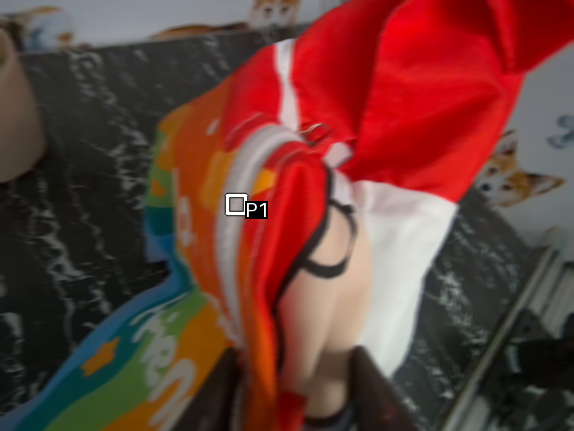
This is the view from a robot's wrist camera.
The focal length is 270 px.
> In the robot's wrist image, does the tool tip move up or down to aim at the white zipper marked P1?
up
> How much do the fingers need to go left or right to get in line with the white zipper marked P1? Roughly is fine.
left by 2 centimeters
